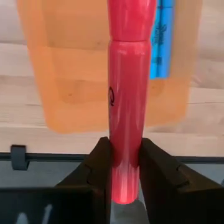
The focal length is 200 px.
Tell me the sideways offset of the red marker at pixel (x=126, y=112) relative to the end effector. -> 2 millimetres left
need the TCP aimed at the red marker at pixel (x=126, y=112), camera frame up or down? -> Up
